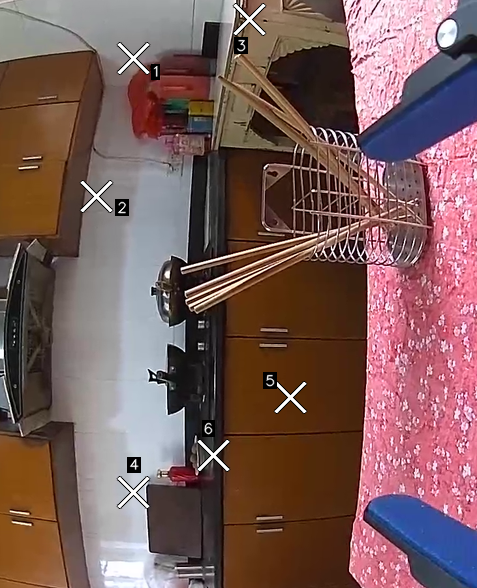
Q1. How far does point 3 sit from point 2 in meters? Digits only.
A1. 1.50

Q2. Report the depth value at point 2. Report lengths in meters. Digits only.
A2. 2.08

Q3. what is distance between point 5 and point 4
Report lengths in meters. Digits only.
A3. 1.07

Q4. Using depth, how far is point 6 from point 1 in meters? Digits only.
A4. 2.08

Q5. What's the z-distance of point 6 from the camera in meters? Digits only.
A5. 1.44

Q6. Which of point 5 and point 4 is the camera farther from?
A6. point 4

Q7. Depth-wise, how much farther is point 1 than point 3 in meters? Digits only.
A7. 1.13

